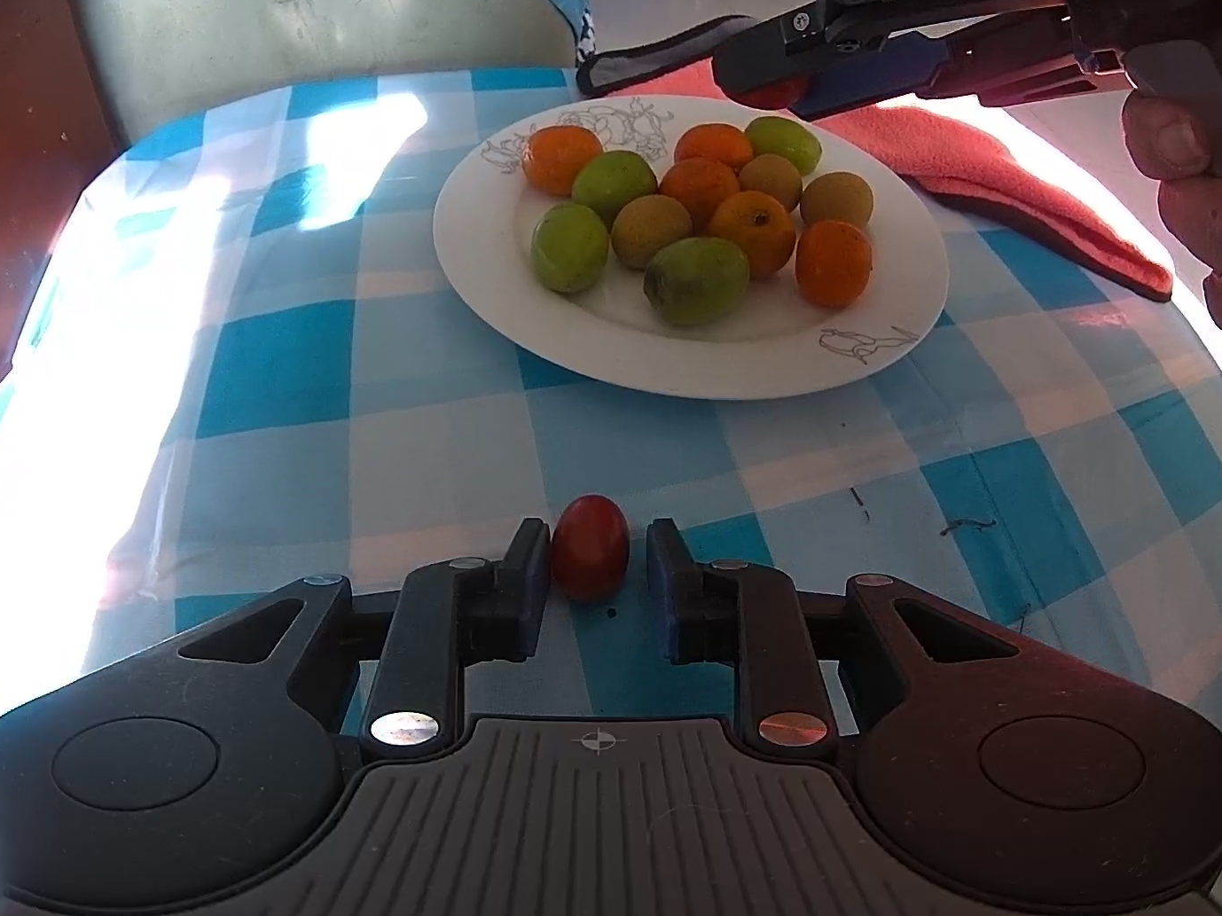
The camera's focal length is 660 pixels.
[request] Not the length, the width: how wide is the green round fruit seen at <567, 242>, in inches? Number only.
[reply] 1.1
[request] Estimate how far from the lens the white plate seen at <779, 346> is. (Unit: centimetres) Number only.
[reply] 20.8
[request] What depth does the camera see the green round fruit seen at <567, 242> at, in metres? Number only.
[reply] 0.220
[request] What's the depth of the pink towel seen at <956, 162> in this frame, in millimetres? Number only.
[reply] 281
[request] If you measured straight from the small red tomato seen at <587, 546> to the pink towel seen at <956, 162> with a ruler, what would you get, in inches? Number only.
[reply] 10.4
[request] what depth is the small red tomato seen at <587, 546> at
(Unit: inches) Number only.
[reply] 5.8
